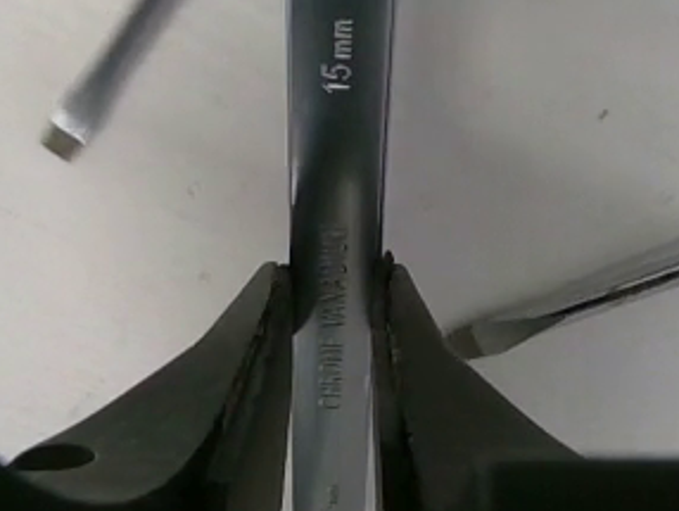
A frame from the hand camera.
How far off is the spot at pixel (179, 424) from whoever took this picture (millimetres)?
about 85 mm
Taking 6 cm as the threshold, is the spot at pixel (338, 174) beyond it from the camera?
yes
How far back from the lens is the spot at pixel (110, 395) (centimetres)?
about 22.9 cm
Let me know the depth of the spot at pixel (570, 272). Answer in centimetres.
about 19.4 cm
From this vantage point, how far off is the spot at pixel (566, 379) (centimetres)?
about 21.0 cm
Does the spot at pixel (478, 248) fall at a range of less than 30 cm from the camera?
yes
